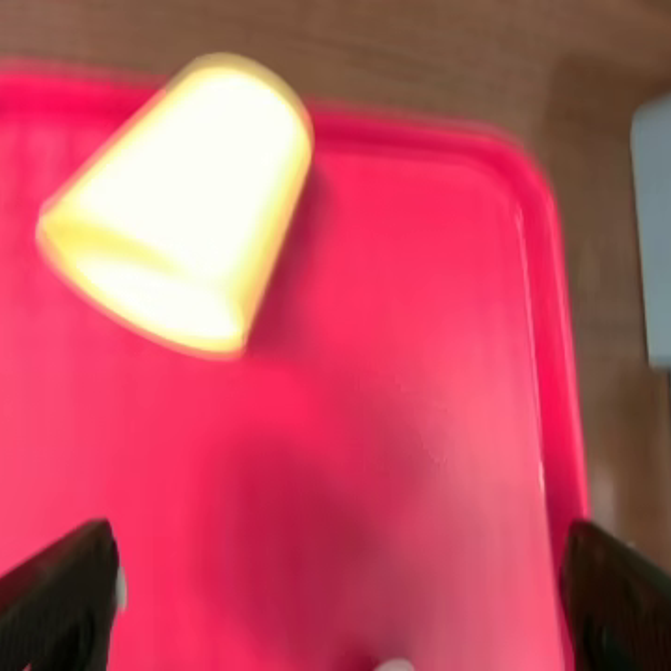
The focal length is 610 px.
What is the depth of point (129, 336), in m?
0.237
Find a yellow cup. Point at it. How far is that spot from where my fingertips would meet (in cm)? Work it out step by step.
Where the fingertips would meet: pixel (340, 551), depth: about 9.5 cm
Yellow cup: pixel (164, 222), depth: about 17.9 cm
Ahead = object depth - fingertip depth = 17.9 - 9.5 = 8.4 cm
Right of the fingertips: about -5.3 cm
Down from the fingertips: about -6.8 cm
Straight-line distance = sqrt(ahead^2 + right^2 + down^2) = sqrt(8.4^2 + (-5.3)^2 + (-6.8)^2) = 12.0 cm
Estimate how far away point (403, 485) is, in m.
0.281
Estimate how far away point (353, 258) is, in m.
0.281
